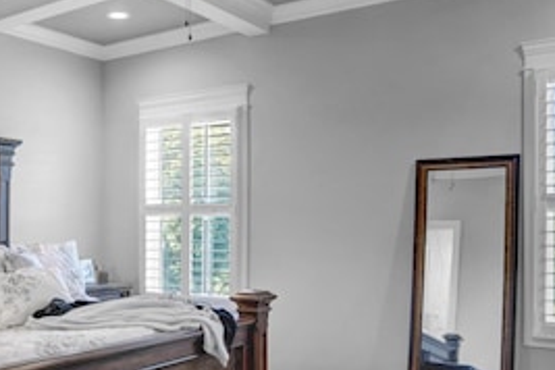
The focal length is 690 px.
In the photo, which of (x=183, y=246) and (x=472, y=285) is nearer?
(x=472, y=285)

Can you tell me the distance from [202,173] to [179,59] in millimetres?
927

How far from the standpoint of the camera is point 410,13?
14.7ft

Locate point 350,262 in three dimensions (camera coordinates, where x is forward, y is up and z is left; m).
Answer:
(4.60, -0.52, -0.46)

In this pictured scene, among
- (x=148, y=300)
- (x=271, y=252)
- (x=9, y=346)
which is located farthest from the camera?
(x=271, y=252)

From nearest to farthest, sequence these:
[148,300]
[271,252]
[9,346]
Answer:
[9,346], [148,300], [271,252]

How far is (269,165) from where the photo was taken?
4.93 m

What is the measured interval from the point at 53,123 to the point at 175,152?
99cm

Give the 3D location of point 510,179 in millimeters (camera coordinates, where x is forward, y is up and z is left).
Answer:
(4110, 21, -1290)

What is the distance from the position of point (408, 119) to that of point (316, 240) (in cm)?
99

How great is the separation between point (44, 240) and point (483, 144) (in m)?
3.17

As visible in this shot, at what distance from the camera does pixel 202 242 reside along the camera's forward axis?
5173 millimetres

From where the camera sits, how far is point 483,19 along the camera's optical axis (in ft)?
14.0

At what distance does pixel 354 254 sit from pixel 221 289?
109 centimetres

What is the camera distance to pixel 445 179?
4.32 meters

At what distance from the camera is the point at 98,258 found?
562cm

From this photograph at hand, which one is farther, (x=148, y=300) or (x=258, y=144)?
(x=258, y=144)

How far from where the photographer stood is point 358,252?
15.0 ft

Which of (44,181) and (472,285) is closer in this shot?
(472,285)

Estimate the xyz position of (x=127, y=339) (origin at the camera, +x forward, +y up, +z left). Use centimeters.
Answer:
(270, -63, 61)

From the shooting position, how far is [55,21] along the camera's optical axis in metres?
4.98

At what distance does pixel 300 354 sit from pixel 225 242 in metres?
0.98

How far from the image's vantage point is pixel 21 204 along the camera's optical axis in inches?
194
